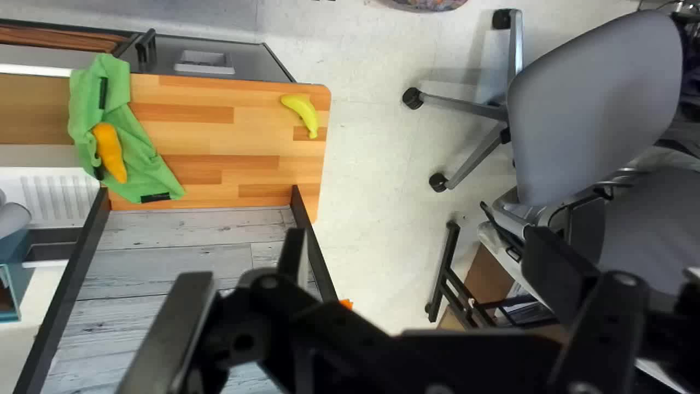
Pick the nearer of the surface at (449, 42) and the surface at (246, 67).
The closer one is the surface at (246, 67).
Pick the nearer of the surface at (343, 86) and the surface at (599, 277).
The closer one is the surface at (599, 277).
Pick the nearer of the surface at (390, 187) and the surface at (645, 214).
The closer one is the surface at (645, 214).
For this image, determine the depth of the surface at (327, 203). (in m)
The depth is 1.48 meters.
